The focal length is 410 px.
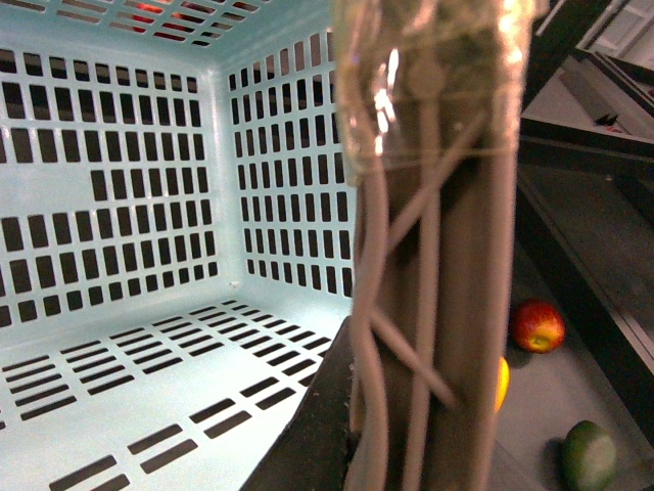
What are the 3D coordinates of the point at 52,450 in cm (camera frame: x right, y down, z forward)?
(-12.7, 9.3, 18.8)

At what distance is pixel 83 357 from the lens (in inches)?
10.32

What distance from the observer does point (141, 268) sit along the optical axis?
1.015ft

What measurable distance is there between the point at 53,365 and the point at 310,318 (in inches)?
6.71

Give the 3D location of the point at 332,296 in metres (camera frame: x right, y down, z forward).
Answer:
(0.005, 0.033, 0.303)

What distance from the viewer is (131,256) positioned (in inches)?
11.97

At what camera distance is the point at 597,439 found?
1.756 ft

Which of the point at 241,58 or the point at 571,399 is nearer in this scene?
the point at 241,58

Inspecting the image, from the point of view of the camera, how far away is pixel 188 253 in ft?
1.09

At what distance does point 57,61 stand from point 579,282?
836 millimetres

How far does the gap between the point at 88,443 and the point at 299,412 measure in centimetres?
17.7

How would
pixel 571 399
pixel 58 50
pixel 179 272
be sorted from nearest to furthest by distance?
pixel 58 50 < pixel 179 272 < pixel 571 399

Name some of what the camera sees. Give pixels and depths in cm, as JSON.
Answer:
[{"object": "red apple", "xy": [539, 325], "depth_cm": 65.4}, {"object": "green fruit", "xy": [588, 454], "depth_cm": 52.5}, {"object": "basket", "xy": [124, 235], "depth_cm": 29.7}]

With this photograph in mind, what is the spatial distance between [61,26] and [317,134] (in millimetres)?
170

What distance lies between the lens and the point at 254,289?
348mm

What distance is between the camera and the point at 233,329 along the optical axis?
301mm

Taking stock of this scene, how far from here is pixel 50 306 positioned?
0.903 feet

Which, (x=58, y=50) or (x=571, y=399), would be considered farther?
(x=571, y=399)
